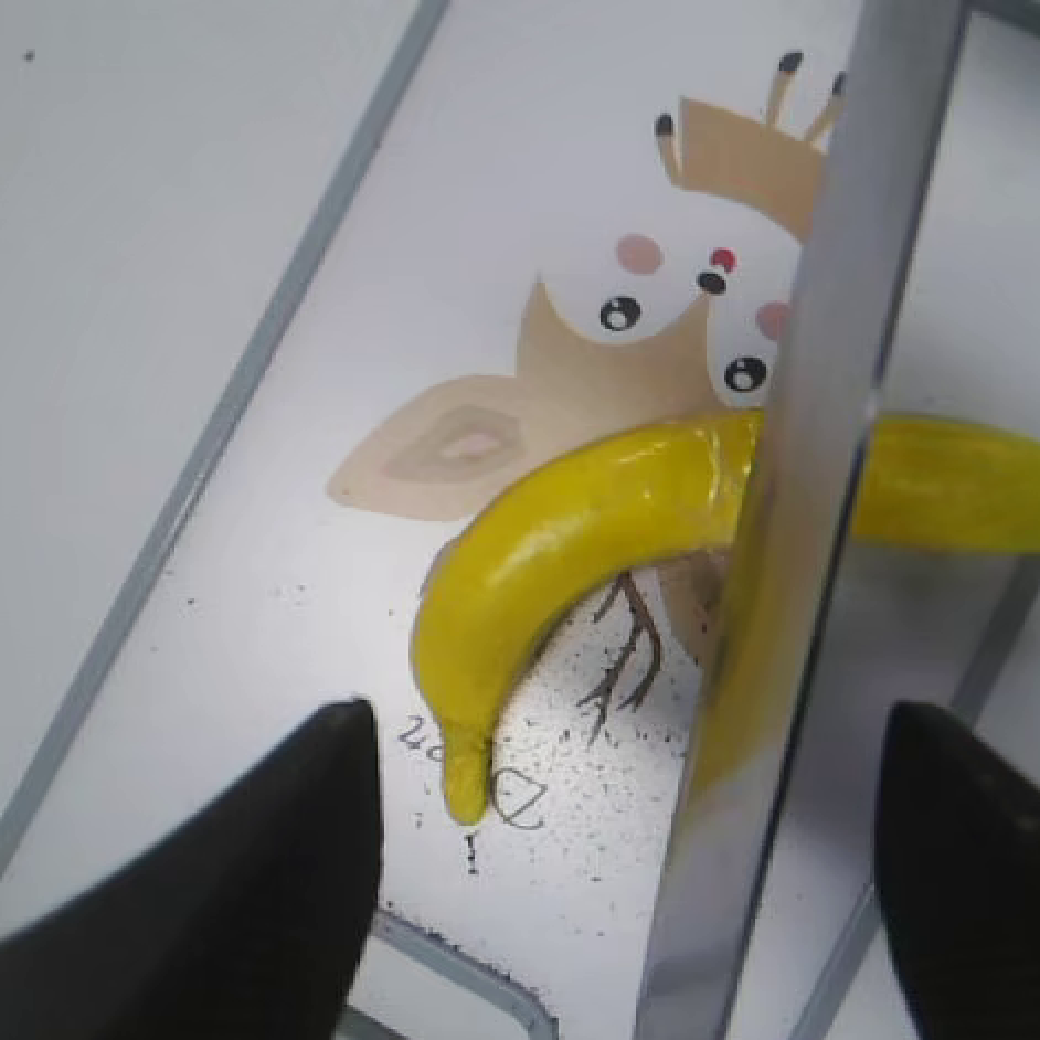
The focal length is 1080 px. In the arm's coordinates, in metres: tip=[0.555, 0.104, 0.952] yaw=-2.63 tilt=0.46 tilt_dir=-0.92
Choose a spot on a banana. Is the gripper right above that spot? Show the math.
Banana: at (579, 520)
Where the gripper would land: (659, 679)
Gap right in the image: about -0.019 m
Gap up in the image: about 0.040 m
Image right, in the arm's axes = (cos(yaw), sin(yaw)) = (cos(-2.63), sin(-2.63)) = (-0.872, -0.490)
Image up, in the arm's axes = (-sin(yaw), cos(yaw)) = (0.490, -0.872)
Move = gap right * image right + gap up * image up = -0.019 * (-0.872, -0.490) + 0.040 * (0.490, -0.872) = (0.036, -0.026) m
New position = tip + move = (0.555, 0.104) + (0.036, -0.026) = (0.591, 0.078) m
Distance to move = sqrt(0.036^2 + (-0.026)^2) = 0.044 m
Lined up (within 0.02 m)? 0.044 >= 0.02, so no
